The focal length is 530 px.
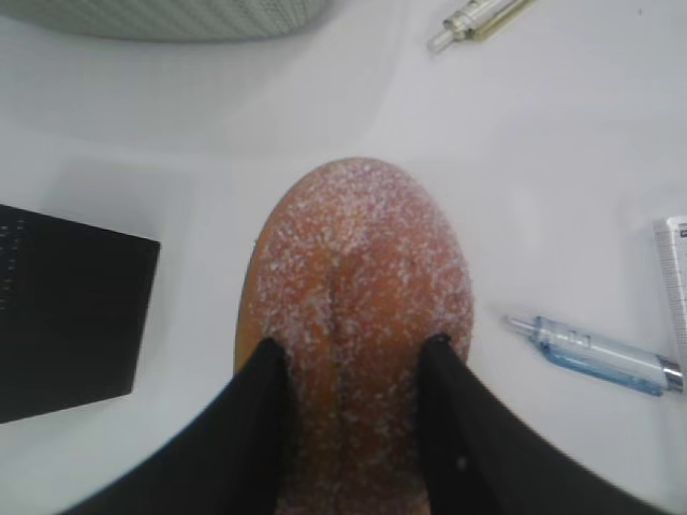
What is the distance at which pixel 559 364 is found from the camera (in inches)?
7.91

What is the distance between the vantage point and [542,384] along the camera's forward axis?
203 millimetres

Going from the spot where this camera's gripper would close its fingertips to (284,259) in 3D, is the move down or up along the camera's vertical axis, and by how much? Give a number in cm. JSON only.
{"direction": "up", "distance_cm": 2.7}

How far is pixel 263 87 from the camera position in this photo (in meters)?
0.24

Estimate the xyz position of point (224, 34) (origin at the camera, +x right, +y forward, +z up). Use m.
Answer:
(-0.053, 0.234, 0.090)

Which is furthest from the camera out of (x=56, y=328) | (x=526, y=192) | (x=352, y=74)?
(x=352, y=74)

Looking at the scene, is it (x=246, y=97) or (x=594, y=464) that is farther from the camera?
(x=246, y=97)

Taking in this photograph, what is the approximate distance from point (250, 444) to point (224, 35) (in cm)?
20.3

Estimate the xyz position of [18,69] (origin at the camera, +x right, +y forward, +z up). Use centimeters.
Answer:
(-16.5, 27.0, 8.7)

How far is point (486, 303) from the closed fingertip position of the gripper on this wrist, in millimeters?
105

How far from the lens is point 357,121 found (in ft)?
0.76

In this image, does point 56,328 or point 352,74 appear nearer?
point 56,328

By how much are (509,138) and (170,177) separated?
0.15m

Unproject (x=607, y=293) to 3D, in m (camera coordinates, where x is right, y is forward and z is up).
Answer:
(0.100, 0.202, -0.020)

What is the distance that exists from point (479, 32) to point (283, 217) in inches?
5.70

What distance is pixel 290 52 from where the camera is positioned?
0.24 metres

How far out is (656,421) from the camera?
193mm

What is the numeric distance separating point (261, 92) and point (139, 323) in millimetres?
118

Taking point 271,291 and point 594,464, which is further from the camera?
point 594,464

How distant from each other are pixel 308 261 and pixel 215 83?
162 millimetres

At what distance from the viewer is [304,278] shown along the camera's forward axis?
11.3 centimetres

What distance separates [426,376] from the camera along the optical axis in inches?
4.03

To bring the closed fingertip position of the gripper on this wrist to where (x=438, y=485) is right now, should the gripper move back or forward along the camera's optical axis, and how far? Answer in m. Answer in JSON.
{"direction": "back", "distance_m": 0.027}

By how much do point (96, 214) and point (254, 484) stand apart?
0.21 meters

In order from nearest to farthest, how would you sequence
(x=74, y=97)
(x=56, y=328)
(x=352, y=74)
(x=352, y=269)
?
(x=352, y=269) → (x=56, y=328) → (x=352, y=74) → (x=74, y=97)

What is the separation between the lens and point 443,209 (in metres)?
0.22

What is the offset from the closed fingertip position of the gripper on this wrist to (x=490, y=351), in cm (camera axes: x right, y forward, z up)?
(5.5, 8.7, -1.2)
